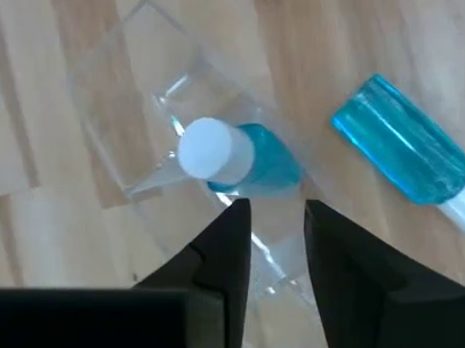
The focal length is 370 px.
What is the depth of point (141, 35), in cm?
23.5
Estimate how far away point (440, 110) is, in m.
0.198
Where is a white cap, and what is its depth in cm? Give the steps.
Position in the image: (215, 145)
Endpoints: (179, 142), (253, 159)
Size in pixels = √((253 - 179)² + (159 - 142)²) = 76 px
Physical size ≈ 2.8 cm
Distance = focal length · physical size / size in pixels = 370 · 2.8 / 76 = 13.6 cm
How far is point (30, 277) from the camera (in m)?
0.267
